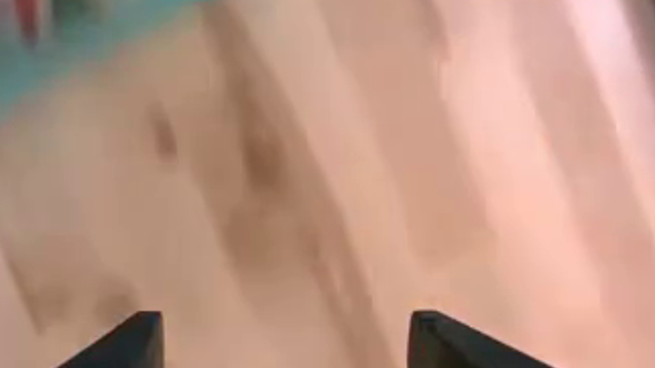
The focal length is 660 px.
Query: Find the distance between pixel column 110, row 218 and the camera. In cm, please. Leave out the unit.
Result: 28.3
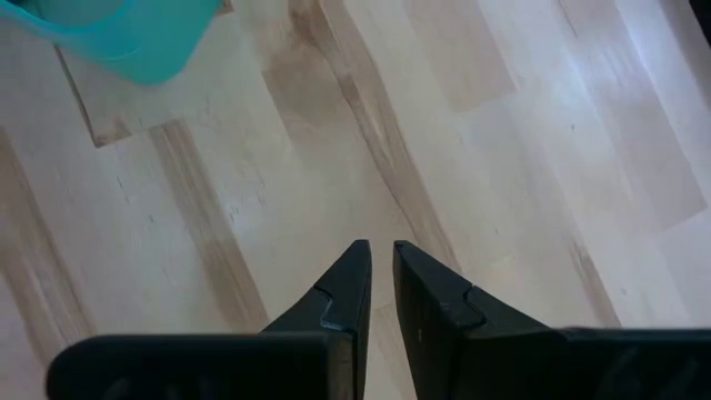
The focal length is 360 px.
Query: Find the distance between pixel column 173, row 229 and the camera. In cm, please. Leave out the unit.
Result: 17.5
